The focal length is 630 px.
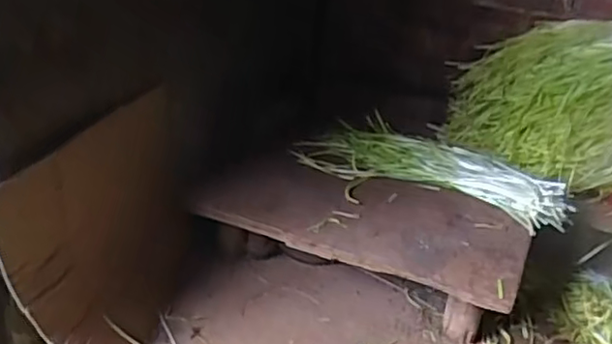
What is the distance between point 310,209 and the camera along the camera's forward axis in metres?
1.299

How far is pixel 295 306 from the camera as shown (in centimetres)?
123.2

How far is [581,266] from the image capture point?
5.041 ft

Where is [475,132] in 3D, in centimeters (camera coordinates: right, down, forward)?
(48.1, -11.1, 177.2)

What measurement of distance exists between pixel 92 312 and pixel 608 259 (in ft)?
3.965

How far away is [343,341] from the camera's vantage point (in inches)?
45.24

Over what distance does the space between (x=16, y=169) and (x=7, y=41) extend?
0.202 meters

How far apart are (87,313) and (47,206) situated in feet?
0.627

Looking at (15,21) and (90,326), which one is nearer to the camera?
(15,21)

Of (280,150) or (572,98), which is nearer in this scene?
(280,150)

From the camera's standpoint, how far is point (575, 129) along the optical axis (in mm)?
1680

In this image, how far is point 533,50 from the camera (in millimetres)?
1920

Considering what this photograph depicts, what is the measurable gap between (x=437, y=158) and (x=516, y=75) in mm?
493

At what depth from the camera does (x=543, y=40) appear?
1979 mm

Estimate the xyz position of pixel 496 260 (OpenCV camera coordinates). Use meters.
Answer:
(0.368, 0.171, 1.210)

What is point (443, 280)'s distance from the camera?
1.085 m

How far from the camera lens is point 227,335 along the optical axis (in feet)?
3.669

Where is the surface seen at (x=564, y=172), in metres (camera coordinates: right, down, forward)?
(0.673, 0.001, 1.633)

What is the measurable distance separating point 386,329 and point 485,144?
723 mm

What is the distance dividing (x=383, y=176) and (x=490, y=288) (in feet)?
1.540

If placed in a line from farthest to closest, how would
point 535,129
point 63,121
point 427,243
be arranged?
1. point 535,129
2. point 427,243
3. point 63,121

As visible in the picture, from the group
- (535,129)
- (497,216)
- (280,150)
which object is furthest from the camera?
(535,129)

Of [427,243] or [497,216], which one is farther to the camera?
[497,216]
